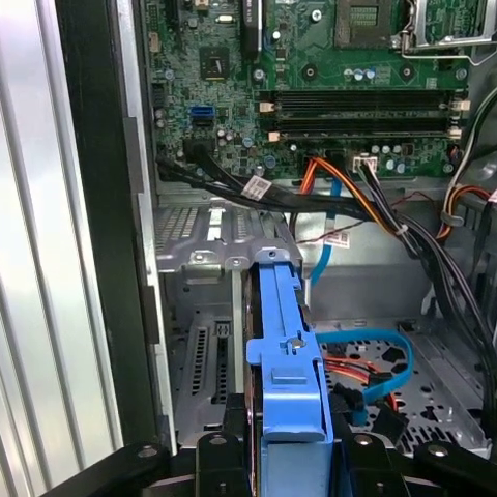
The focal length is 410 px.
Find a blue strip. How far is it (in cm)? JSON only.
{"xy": [375, 392], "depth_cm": 20.0}
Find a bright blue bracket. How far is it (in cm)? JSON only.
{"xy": [296, 440], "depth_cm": 11.9}
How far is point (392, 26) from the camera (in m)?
0.302
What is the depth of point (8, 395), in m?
0.406
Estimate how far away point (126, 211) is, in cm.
17.7
